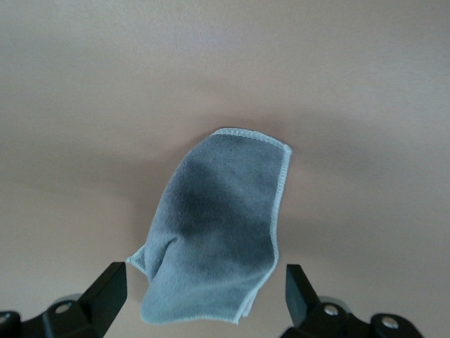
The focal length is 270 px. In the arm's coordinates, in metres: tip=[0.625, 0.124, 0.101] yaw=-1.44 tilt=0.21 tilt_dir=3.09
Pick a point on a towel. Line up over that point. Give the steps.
Towel: pixel (221, 225)
Where the gripper would land: (217, 206)
Error right in the picture ~ 0.004 m
Error up in the picture ~ -0.018 m
Picture right, in the arm's axes = (cos(yaw), sin(yaw)) = (cos(-1.44), sin(-1.44)) = (0.130, -0.991)
Picture up, in the arm's axes = (-sin(yaw), cos(yaw)) = (0.991, 0.130)
Move = error right * picture right + error up * picture up = 0.004 * (0.130, -0.991) + (-0.018) * (0.991, 0.130) = (-0.017, -0.006) m
Goal = tip + move = (0.625, 0.124) + (-0.017, -0.006) = (0.608, 0.118) m
Length of the move = sqrt((-0.017)**2 + (-0.006)**2) = 0.018 m
Lined up before moving (within 0.02 m)? 0.018 < 0.02, so yes
